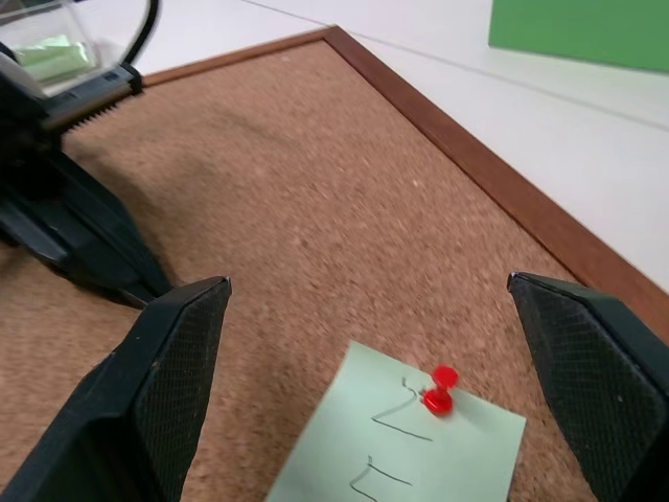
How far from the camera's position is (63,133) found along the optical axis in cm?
15.5

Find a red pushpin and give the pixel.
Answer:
[439, 391]

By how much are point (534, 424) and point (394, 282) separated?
5.8 cm

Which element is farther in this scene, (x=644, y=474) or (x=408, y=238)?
(x=408, y=238)

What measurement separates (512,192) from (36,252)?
0.569ft

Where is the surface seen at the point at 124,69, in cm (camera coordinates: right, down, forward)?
(-8.4, -7.4, 16.8)

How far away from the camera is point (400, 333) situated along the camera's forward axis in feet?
0.417

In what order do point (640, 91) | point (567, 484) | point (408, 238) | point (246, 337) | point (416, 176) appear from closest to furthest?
point (567, 484)
point (246, 337)
point (408, 238)
point (416, 176)
point (640, 91)

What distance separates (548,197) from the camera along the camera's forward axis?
15.6 centimetres

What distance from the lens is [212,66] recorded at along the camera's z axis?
298 millimetres

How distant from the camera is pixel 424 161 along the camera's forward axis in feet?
0.608

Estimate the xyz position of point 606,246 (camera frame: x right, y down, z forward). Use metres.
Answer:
(0.093, -0.001, 0.137)

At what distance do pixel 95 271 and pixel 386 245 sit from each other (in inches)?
3.94

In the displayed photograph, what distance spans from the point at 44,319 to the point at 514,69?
28.2cm

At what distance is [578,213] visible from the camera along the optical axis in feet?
0.528

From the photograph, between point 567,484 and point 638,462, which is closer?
point 638,462

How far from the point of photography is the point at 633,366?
0.062 metres

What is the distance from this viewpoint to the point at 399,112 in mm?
218
